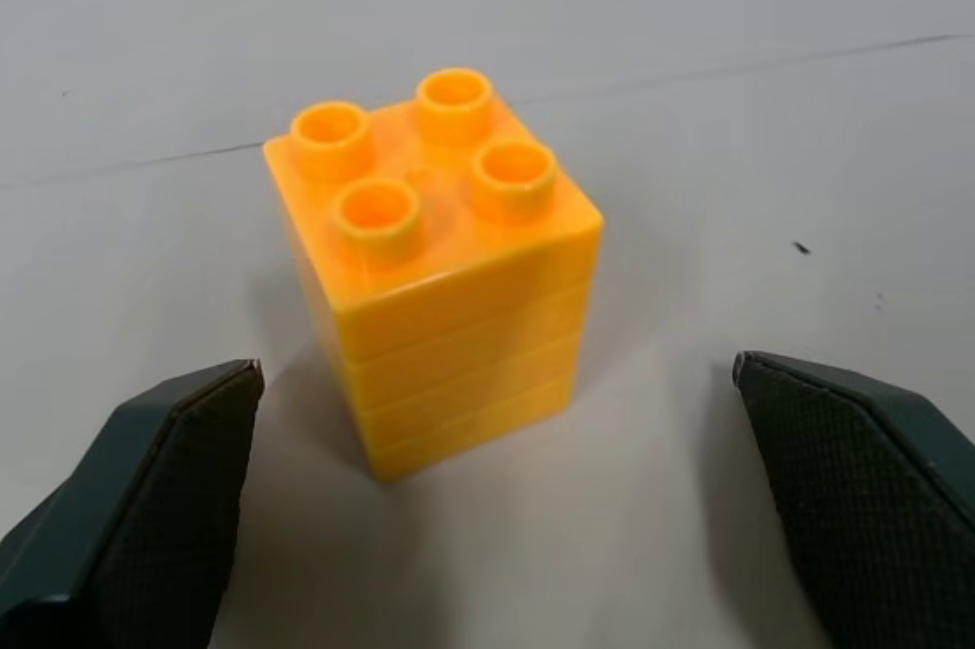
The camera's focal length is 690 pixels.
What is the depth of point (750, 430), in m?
0.108
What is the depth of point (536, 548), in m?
0.096
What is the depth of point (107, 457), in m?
0.066
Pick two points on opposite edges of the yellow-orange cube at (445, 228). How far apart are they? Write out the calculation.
Real span ≈ 5.1 cm
Edge pixels: (403, 104), (514, 427)
Apparent span = √((514 − 403)² + (427 − 104)²) = 342 px
